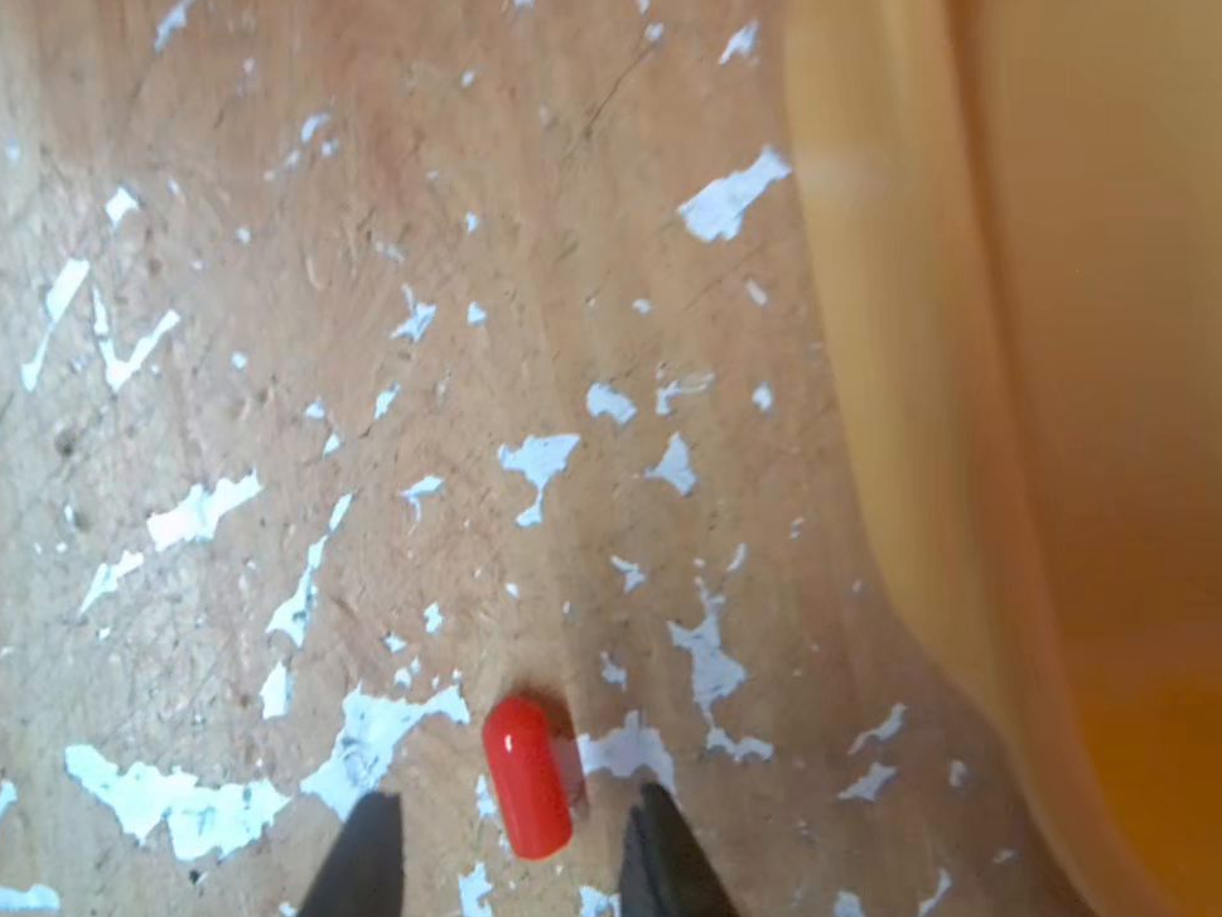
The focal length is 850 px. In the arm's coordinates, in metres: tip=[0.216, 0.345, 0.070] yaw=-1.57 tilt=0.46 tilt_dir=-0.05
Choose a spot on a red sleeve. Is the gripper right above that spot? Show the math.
Red sleeve: pixel (525, 776)
Spot straight below the gripper: (510, 656)
Offset right in the picture ≈ 0.003 m
Offset up in the picture ≈ -0.017 m
Picture right, in the arm's axes = (cos(yaw), sin(yaw)) = (cos(-1.57), sin(-1.57)) = (0.001, -1.000)
Picture up, in the arm's axes = (-sin(yaw), cos(yaw)) = (1.000, 0.001)
Move = offset right × picture right + offset up × picture up = 0.003 × (0.001, -1.000) + (-0.017) × (1.000, 0.001) = (-0.017, -0.003) m
New position = tip + move = (0.216, 0.345) + (-0.017, -0.003) = (0.199, 0.342) m
Distance to move = √((-0.017)² + (-0.003)²) = 0.017 m
Lined up (within 0.02 m)? 0.017 < 0.02, so yes
